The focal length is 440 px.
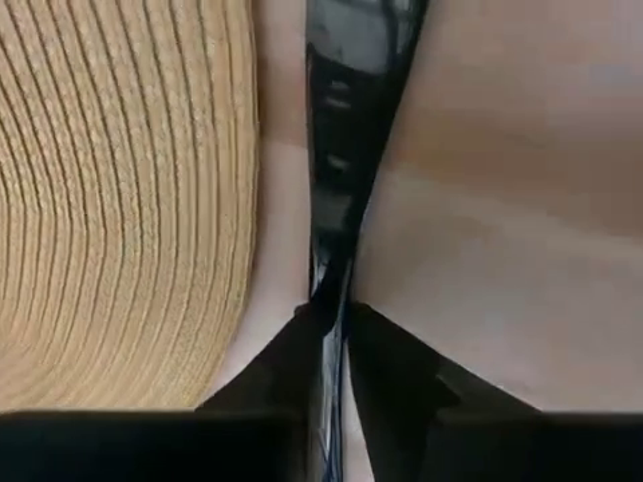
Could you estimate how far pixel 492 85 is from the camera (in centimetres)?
6.9

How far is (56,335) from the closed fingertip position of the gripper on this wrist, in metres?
0.077

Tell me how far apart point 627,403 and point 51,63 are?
140mm

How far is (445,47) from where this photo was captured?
6.7 centimetres

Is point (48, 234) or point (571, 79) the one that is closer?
point (571, 79)

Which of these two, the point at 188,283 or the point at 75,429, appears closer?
the point at 75,429

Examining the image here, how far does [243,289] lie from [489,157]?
0.056m

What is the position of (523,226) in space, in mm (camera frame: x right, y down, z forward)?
(37, -3, 82)

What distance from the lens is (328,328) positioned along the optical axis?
0.098m

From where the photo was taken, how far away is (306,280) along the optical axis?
94mm

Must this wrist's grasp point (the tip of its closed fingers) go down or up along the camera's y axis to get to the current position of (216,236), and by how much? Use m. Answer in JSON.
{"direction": "up", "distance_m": 0.020}

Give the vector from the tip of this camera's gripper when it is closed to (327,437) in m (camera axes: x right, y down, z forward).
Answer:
(-0.001, 0.034, 0.008)

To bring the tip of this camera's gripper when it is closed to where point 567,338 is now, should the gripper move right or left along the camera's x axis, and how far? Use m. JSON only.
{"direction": "right", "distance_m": 0.049}

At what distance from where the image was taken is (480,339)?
9.8 centimetres

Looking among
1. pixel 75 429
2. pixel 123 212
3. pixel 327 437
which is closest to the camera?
pixel 75 429

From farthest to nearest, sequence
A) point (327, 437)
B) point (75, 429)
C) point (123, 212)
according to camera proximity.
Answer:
1. point (327, 437)
2. point (123, 212)
3. point (75, 429)

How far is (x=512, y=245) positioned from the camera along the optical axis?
3.33 inches

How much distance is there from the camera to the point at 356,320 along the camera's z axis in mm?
95

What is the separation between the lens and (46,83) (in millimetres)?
80

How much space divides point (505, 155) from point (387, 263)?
1.15 inches

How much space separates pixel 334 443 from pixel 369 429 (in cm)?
3.6

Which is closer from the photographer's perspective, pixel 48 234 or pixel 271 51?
pixel 271 51

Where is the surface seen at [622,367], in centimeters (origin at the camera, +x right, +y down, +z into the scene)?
(6.3, 2.7, 9.6)

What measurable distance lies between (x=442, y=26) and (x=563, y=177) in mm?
33

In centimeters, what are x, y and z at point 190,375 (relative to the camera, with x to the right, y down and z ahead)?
(-3.7, 3.8, 11.9)

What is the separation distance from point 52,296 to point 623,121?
0.129 metres

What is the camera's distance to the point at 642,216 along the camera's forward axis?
0.259 ft
